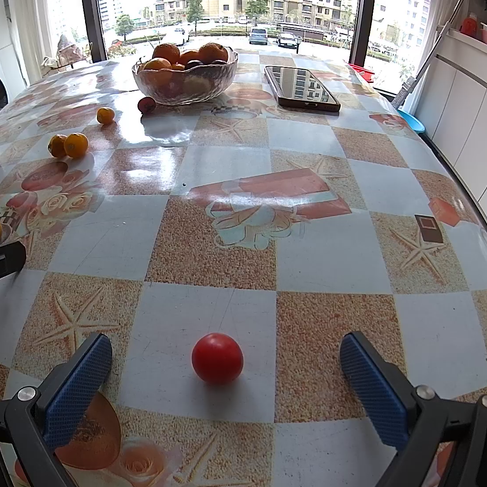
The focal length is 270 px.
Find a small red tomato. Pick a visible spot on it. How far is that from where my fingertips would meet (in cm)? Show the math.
Where the fingertips would meet: at (226, 334), depth ≈ 12.9 cm
Small red tomato: at (217, 358), depth ≈ 9.5 cm
Forward = object depth - fingertip depth = 9.5 - 12.9 = -3.4 cm
Right of the fingertips ≈ -0.4 cm
Down from the fingertips ≈ 0.0 cm
Total distance = sqrt(forward^2 + right^2 + down^2) = sqrt((-3.4)^2 + (-0.4)^2 + 0.0^2) = 3.4 cm
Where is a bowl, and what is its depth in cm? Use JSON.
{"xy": [200, 83], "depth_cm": 24.1}
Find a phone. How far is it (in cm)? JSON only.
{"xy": [296, 87], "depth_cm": 28.0}
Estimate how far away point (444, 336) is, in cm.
10.8
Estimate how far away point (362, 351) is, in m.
0.088
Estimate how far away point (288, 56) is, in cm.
42.6
